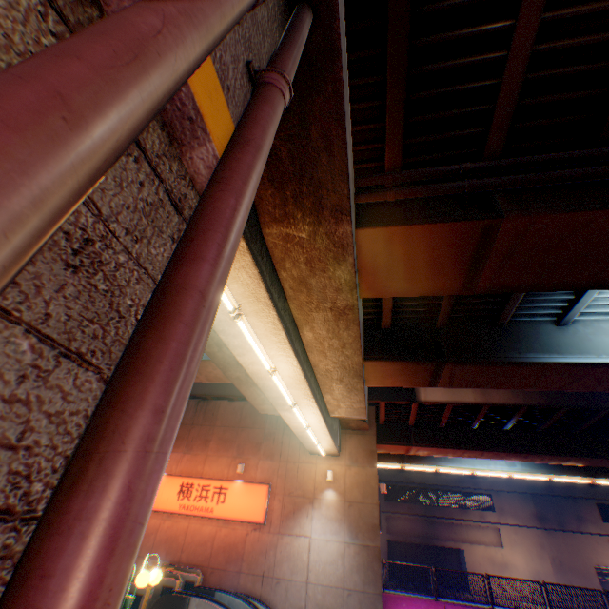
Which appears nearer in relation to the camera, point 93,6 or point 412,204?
point 93,6

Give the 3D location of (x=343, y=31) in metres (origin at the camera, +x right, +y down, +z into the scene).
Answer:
(0.53, -3.64, 4.07)

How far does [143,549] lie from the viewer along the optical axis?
1448cm

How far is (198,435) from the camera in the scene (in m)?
17.3

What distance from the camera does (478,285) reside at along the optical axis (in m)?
6.58

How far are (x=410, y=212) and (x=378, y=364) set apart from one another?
5.75 m

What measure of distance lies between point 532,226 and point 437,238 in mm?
1530

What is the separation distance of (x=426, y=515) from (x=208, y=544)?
28.4 meters

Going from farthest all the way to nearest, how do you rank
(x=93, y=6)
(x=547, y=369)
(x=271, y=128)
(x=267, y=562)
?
(x=267, y=562), (x=547, y=369), (x=271, y=128), (x=93, y=6)

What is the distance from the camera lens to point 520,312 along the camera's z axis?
949cm

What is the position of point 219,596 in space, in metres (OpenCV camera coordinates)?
(-3.10, 10.60, 11.07)

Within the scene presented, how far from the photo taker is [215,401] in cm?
1839

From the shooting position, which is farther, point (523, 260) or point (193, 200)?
point (523, 260)

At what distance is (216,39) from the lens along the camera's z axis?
1.08m

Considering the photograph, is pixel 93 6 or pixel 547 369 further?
pixel 547 369

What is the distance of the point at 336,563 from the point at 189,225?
53.8 feet

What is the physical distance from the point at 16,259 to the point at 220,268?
608 mm

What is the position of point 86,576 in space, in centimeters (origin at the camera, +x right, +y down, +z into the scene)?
(-39, 49, 55)

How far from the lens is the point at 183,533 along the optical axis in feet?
47.8

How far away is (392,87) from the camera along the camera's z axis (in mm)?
5000

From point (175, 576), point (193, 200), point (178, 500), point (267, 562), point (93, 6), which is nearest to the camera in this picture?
point (93, 6)

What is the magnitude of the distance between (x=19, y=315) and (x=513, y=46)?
6.52m

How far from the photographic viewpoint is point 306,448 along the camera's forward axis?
14.7 meters
